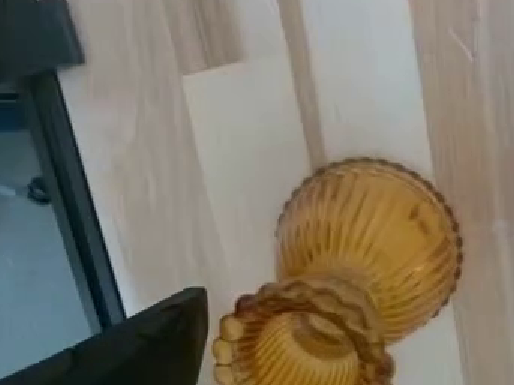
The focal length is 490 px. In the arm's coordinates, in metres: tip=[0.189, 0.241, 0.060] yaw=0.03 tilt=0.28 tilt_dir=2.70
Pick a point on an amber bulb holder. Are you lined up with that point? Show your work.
Amber bulb holder: pixel (367, 232)
Going straight down, the gripper lands at: (389, 268)
Gap right in the image ≈ -0.008 m
Gap up in the image ≈ 0.008 m
Image right, in the arm's axes = (cos(yaw), sin(yaw)) = (cos(0.03), sin(0.03)) = (1.000, 0.030)
Image up, in the arm's axes = (-sin(yaw), cos(yaw)) = (-0.030, 1.000)
Move = gap right × image right + gap up × image up = -0.008 × (1.000, 0.030) + 0.008 × (-0.030, 1.000) = (-0.008, 0.008) m
Goal = tip + move = (0.189, 0.241) + (-0.008, 0.008) = (0.181, 0.249) m
Distance to move = √((-0.008)² + 0.008²) = 0.011 m
Lined up (within 0.02 m)? 0.011 < 0.02, so yes
